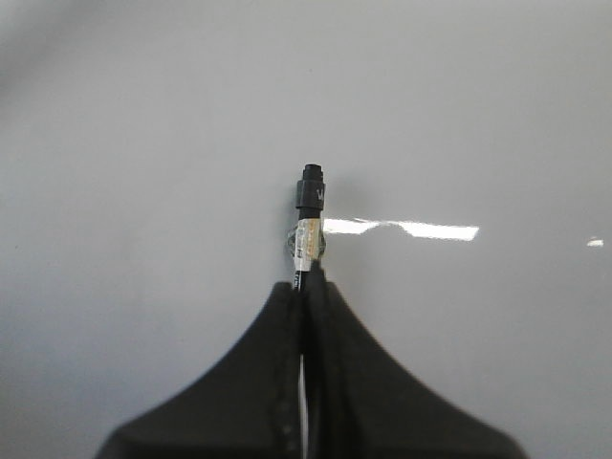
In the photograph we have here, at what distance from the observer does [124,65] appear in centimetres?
38.5

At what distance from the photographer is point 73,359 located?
0.355 m

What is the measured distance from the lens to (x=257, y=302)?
0.364m

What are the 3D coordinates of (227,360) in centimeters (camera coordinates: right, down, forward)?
(-1.4, 2.6, 8.2)

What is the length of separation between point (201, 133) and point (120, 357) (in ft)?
0.599

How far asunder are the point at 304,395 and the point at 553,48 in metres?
0.411

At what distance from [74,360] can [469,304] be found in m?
0.304

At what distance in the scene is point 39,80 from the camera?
0.381 meters

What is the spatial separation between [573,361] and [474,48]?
0.863 ft

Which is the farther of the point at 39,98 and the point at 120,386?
the point at 39,98

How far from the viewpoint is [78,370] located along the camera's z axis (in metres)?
0.354

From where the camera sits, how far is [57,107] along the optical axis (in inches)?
14.91

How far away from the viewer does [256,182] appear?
37.5 centimetres

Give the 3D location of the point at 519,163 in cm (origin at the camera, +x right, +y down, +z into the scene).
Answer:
(17.3, -3.7, 38.4)

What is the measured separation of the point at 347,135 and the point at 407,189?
66 mm

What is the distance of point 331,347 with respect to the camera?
0.284ft

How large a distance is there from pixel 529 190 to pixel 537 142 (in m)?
0.042

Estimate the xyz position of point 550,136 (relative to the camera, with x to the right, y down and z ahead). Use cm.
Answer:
(20.0, -5.9, 38.8)

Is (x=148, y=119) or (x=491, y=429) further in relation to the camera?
(x=148, y=119)

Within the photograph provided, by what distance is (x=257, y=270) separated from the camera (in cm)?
36.6

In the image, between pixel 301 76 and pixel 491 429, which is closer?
pixel 491 429

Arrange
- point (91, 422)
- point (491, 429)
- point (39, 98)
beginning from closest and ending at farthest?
point (491, 429) → point (91, 422) → point (39, 98)

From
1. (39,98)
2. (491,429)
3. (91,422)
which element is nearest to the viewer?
(491,429)
